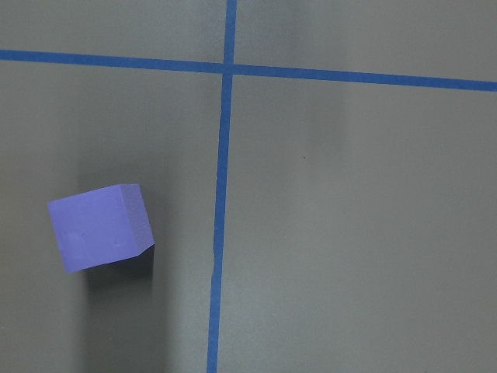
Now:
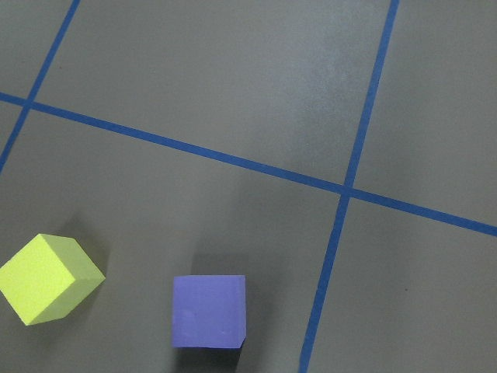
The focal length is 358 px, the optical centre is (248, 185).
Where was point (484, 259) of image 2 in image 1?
[374, 110]
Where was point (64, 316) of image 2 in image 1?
out of view
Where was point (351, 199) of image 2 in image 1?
[234, 76]
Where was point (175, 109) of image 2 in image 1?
[6, 11]
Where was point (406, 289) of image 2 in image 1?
[304, 158]
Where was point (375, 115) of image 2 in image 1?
out of view
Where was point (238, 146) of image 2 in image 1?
[95, 41]
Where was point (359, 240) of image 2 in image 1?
[251, 119]
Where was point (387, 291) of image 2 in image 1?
[286, 164]
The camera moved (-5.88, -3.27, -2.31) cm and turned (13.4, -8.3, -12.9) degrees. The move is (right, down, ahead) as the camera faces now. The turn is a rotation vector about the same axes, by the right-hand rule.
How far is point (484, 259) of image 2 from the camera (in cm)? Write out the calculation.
Same point in image 1: (374, 110)
Lens distortion: small
With the camera's turn undone = (374, 110) rotated by (-13.4, 8.3, 12.9) degrees = (439, 230)
Parallax in x = 439 - 484 = -45 px
Pixels from centre = 439 - 248 = 191 px
Depth = (focal length × move right - pixels from centre × move ahead) / parallax = (358 × (-5.88) - 191 × (-2.31)) / (-45) = (-2105.04 - (-441.21)) / (-45) = -1663.83 / (-45) = 37.0 cm
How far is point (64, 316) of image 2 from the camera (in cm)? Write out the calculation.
Same point in image 1: out of view, so can't triangulate
Estimated depth ≈ 38.2 cm
